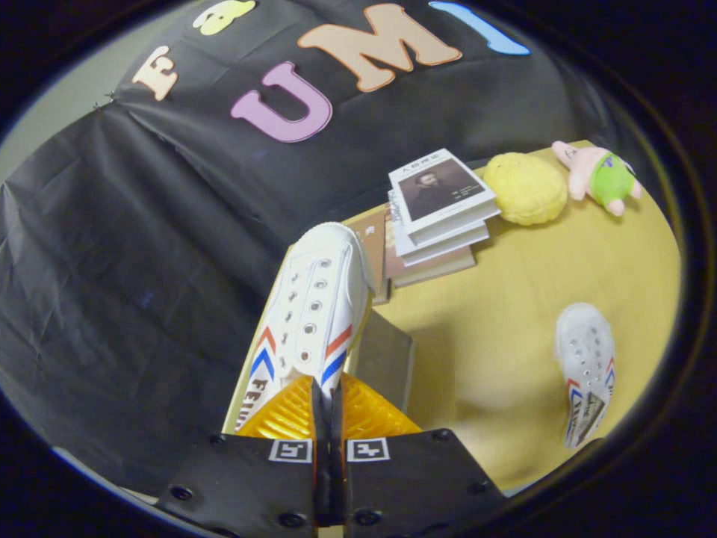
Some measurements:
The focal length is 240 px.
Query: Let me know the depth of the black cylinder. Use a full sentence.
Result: This photo doesn't show any black cylinder.
Query: which is nearer, the yellow-tan table @ x=503, y=299 or the spot at pixel x=218, y=404
Use a full sentence.
Result: In the comparison between the yellow-tan table @ x=503, y=299 and the spot at pixel x=218, y=404, the closer to the camera is the yellow-tan table @ x=503, y=299.
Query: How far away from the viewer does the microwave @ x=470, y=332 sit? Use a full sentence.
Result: I'd need a view that shows the microwave, and this one doesn't.
Query: Estimate the real-world distance between the yellow round plush @ x=525, y=188 and the spot at pixel x=344, y=173. Use a full sentence.
Result: Taking depth into account, the yellow round plush @ x=525, y=188 and the spot at pixel x=344, y=173 are 0.60 meters apart.
